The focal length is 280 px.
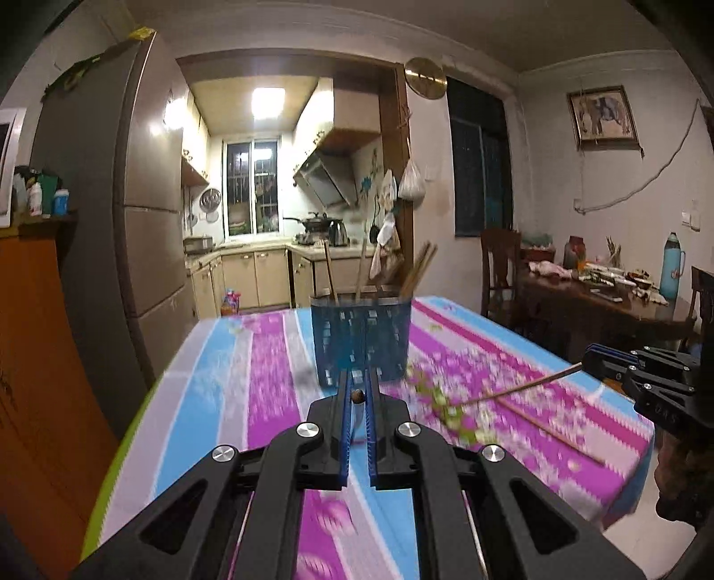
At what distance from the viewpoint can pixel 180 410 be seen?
1.099 ft

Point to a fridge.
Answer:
(116, 214)

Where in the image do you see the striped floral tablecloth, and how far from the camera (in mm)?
(250,379), 435 mm

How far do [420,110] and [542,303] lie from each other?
139.6cm

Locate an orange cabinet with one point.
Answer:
(40, 357)

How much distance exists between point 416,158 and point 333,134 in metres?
0.64

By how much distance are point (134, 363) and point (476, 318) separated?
1.07m

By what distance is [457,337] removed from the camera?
1.901 ft

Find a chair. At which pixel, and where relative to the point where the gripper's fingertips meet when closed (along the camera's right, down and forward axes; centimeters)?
(499,272), offset (112.4, -28.5, 180.9)

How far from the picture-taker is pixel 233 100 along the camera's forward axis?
1.93m

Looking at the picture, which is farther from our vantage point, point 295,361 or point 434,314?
point 434,314

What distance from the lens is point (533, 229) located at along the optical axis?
2010 mm

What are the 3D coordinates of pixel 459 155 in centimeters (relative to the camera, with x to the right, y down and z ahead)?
(76.1, -110.1, 171.0)

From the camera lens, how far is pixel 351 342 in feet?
1.28

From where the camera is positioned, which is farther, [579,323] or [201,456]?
[579,323]

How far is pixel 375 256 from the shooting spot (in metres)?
1.77

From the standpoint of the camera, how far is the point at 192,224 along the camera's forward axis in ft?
9.48

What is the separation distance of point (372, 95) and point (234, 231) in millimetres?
2458

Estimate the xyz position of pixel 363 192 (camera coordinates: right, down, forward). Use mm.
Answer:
(62, -951, 2205)

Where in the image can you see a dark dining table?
[602, 304]

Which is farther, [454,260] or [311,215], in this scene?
[311,215]

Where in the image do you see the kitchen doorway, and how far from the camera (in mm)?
(285, 200), 3357 mm

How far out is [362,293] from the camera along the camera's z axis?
1.454 feet
